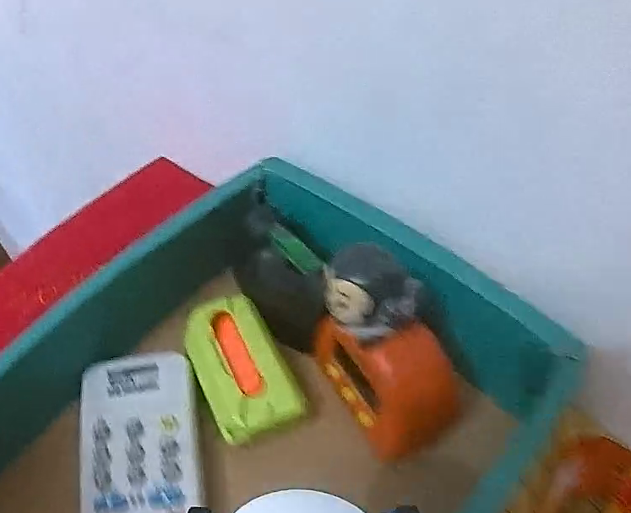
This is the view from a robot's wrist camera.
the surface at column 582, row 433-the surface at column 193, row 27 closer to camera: The surface at column 582, row 433.
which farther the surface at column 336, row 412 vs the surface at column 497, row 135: The surface at column 336, row 412.
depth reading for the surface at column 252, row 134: 291 mm.
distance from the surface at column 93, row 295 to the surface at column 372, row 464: 144 mm.
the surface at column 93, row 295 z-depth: 215 mm.
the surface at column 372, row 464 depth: 212 mm.
